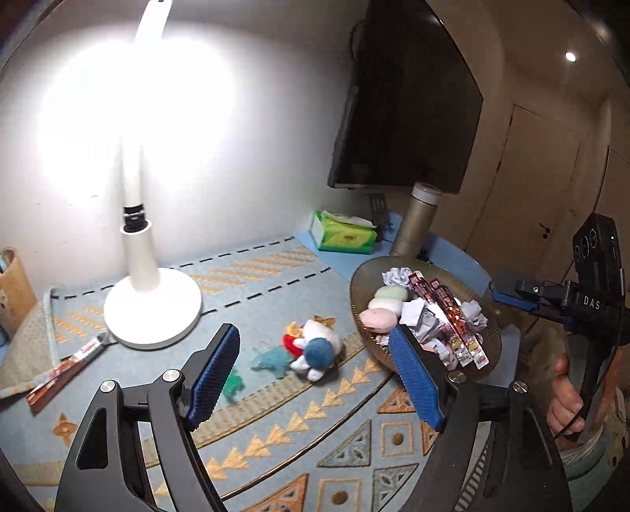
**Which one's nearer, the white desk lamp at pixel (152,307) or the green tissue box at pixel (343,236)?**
white desk lamp

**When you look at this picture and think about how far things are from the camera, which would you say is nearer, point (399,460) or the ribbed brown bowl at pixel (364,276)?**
point (399,460)

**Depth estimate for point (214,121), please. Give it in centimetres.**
30.5

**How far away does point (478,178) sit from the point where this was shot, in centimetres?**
136.4

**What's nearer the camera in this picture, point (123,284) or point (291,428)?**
point (291,428)

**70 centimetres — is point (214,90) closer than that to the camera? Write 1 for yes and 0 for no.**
1

